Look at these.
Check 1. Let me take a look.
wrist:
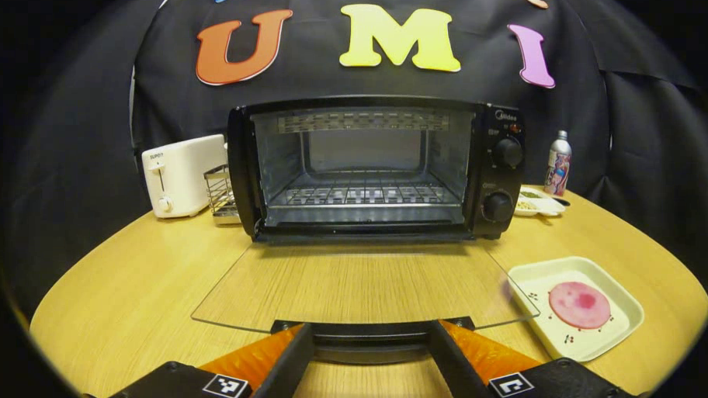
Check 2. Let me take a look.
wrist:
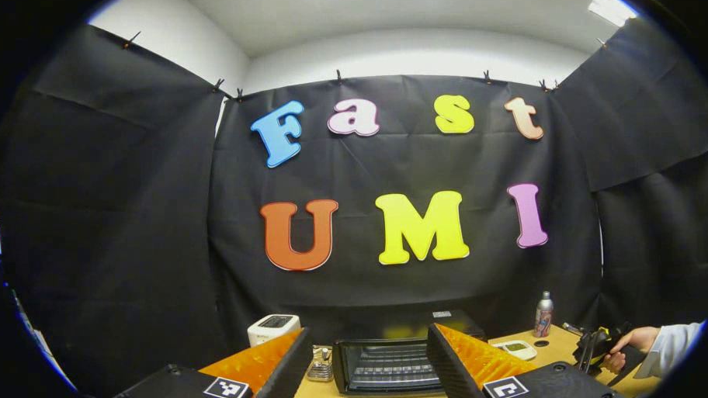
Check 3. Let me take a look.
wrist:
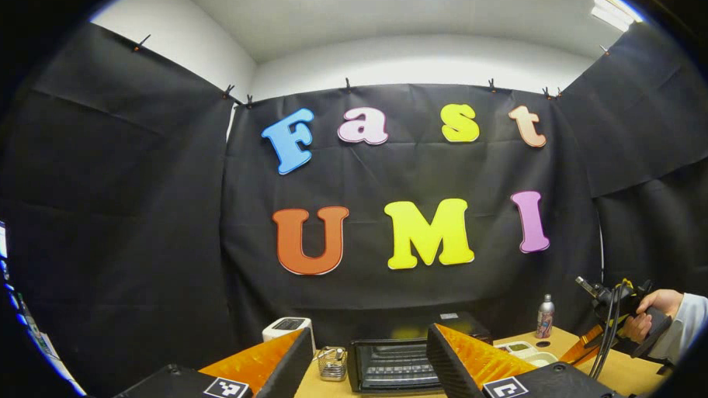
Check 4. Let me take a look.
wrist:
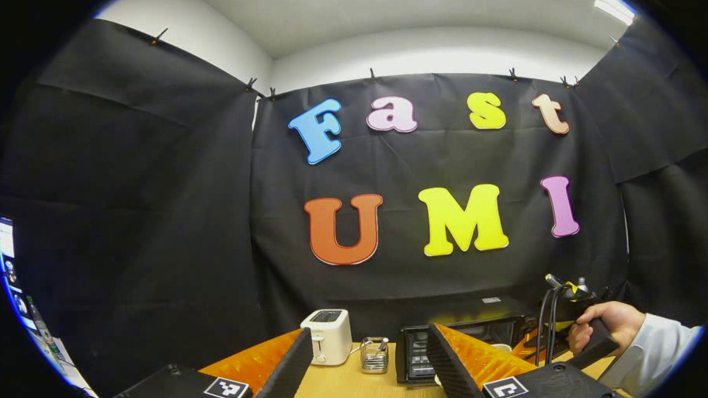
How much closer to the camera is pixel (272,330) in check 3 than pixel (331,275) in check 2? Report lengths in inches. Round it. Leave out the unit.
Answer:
10
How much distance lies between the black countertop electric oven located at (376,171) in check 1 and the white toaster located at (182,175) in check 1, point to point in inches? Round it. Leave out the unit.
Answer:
14
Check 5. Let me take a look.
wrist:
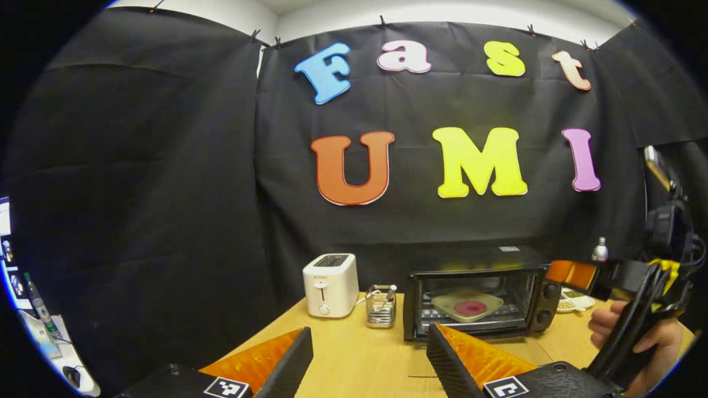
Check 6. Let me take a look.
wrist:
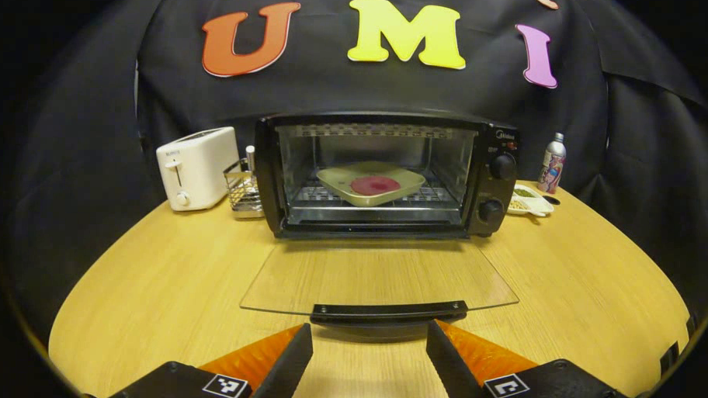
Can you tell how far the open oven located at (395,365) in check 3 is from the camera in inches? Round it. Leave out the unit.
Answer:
20
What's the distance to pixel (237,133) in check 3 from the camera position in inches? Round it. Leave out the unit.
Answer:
43
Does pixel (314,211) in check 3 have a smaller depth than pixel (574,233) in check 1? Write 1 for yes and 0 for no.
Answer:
0
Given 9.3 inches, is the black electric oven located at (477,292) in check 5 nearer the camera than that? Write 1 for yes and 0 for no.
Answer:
0
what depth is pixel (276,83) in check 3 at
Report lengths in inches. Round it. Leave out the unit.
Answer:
61
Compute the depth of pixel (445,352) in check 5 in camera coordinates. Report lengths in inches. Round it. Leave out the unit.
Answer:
4
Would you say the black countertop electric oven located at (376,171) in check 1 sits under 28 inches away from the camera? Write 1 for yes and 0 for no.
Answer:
1
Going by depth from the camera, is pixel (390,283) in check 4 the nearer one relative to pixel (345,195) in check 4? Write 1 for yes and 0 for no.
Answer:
1
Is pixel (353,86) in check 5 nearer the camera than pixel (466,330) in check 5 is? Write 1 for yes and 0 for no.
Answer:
0
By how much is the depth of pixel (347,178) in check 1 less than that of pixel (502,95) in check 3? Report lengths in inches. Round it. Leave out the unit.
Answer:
25
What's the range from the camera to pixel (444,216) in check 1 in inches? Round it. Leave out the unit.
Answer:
11
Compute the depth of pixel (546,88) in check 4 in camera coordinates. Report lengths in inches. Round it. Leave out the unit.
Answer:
36
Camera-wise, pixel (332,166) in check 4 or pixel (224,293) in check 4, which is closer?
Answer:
pixel (224,293) in check 4
